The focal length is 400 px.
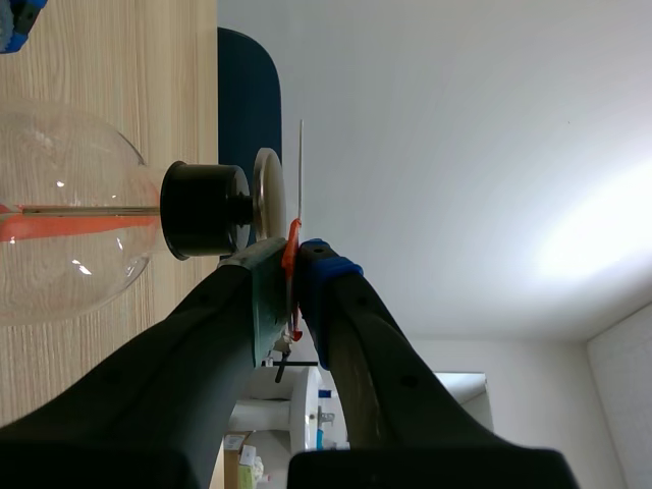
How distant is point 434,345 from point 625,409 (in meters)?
1.099

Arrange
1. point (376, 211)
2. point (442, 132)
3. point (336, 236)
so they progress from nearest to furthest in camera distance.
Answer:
point (442, 132)
point (376, 211)
point (336, 236)

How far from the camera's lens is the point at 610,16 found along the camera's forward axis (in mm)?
933

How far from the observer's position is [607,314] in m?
2.218

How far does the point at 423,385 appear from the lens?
0.066 m

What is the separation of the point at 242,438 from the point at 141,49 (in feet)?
7.192

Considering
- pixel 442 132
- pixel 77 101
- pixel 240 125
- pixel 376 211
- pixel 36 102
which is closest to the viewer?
pixel 36 102

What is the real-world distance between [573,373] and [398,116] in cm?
225.1

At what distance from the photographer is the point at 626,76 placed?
1.048 meters

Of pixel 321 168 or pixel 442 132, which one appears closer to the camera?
pixel 442 132

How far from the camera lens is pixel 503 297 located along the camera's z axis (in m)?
2.111

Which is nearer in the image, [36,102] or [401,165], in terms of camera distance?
[36,102]

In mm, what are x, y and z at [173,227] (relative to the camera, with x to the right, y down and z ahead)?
(-59, -5, 147)

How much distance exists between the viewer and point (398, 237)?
5.561ft

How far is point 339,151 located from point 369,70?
0.977 ft

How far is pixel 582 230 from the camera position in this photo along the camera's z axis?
159.5 centimetres

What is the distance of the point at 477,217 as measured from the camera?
5.109ft

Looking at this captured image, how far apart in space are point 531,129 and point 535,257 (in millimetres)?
758

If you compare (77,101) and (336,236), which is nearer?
(77,101)

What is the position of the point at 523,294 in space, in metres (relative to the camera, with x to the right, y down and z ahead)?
(1.004, 0.276, 2.077)

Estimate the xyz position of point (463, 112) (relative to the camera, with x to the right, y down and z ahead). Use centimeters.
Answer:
(38.7, -38.4, 117.1)

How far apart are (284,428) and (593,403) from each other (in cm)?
190.1

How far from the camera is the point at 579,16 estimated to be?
93.7cm
